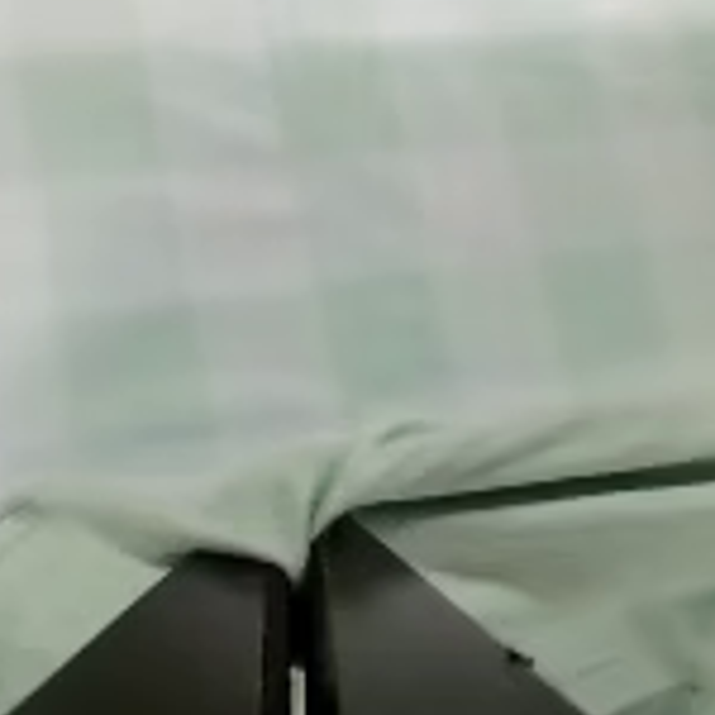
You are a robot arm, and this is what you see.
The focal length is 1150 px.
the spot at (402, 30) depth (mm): 371
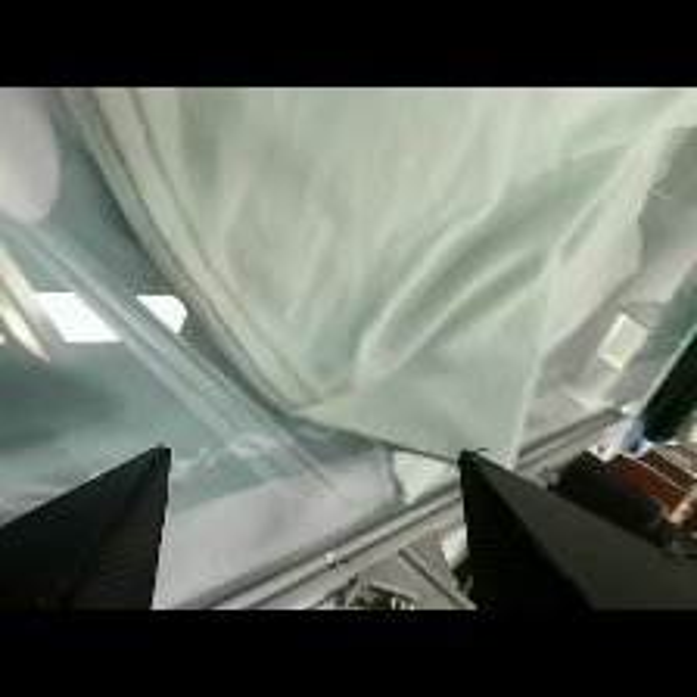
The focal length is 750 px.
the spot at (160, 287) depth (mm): 161
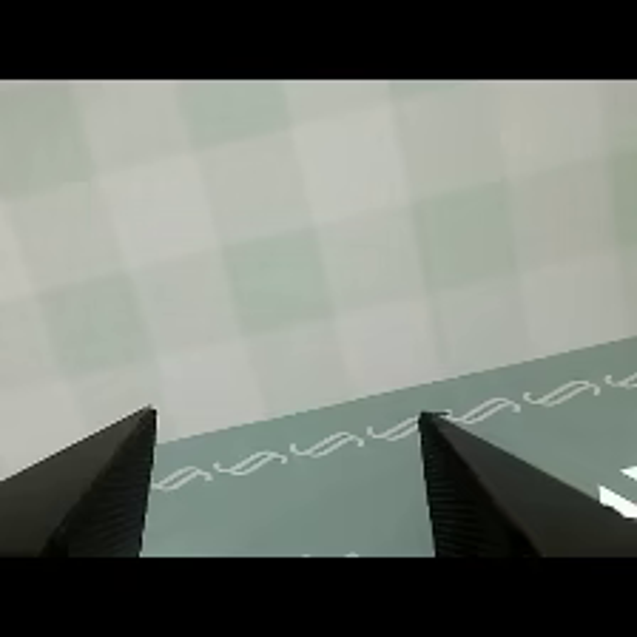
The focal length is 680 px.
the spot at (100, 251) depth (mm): 275
